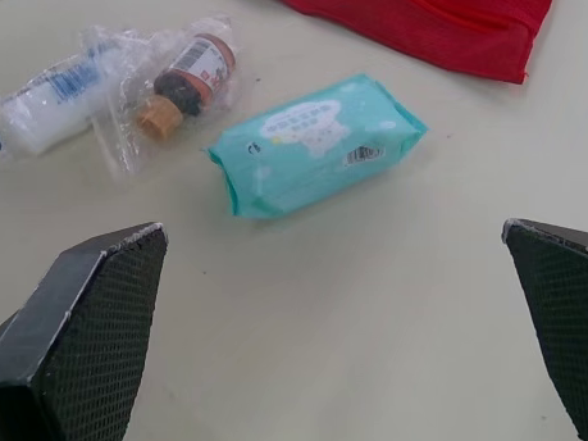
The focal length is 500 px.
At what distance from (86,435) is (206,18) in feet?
0.916

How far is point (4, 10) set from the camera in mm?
295

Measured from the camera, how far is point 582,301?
7.7 cm

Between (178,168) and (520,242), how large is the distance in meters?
0.180

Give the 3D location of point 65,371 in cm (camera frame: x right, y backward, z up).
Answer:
(-2.8, -6.0, -1.8)

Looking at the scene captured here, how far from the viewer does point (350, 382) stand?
193 mm

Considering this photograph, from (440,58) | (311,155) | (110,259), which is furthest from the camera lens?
(440,58)

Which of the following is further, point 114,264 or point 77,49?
point 77,49

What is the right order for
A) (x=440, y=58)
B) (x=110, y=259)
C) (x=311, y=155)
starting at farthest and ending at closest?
(x=440, y=58), (x=311, y=155), (x=110, y=259)

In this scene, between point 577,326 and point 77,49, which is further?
point 77,49

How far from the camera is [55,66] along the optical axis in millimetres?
251

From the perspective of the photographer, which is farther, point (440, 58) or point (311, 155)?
point (440, 58)

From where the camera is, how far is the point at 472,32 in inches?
11.71

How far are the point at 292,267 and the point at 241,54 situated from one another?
0.448 feet

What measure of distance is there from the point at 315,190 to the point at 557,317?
0.498 feet

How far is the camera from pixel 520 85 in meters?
0.286

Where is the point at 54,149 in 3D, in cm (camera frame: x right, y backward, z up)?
(-12.0, -24.5, 3.6)

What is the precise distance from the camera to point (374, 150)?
23.2cm

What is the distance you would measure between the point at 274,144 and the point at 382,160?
0.183ft

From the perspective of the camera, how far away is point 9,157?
24.1cm

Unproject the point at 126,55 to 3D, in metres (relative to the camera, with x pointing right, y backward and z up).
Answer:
(-0.088, -0.255, 0.086)

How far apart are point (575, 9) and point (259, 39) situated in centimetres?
21.3

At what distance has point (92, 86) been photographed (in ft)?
0.795
